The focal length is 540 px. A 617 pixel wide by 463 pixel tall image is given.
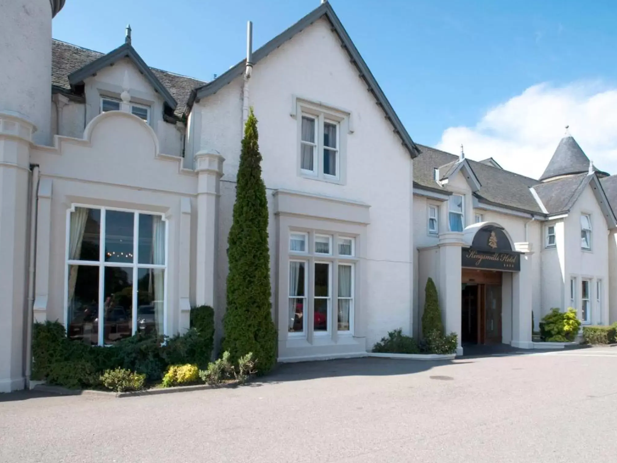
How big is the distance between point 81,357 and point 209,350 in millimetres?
2515

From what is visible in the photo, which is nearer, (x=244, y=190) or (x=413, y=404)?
(x=413, y=404)

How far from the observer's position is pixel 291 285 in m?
14.7

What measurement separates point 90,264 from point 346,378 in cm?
588

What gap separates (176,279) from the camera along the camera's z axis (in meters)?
11.8

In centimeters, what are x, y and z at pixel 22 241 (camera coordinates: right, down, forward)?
(-532, 19, 1007)

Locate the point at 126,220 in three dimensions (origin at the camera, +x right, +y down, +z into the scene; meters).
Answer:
(-3.88, -0.24, 11.54)

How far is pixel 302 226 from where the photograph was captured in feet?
47.9

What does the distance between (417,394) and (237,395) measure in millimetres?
3302

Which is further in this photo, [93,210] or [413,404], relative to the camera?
[93,210]

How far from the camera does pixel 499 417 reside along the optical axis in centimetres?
823

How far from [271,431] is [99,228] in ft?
20.1

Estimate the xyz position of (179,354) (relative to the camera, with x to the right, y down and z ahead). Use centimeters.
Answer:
(-264, 249, 1105)

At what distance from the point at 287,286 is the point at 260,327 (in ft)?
8.38

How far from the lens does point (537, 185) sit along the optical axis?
91.9 feet

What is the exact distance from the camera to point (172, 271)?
11.8 metres

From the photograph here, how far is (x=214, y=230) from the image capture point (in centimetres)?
1228

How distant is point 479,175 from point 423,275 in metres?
8.69

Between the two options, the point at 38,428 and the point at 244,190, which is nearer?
the point at 38,428

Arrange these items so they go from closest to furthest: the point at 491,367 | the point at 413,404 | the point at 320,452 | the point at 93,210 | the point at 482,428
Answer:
the point at 320,452 < the point at 482,428 < the point at 413,404 < the point at 93,210 < the point at 491,367

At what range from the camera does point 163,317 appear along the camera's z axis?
38.3ft

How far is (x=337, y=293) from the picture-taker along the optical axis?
1547cm

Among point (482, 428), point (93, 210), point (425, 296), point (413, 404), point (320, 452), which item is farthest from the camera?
point (425, 296)
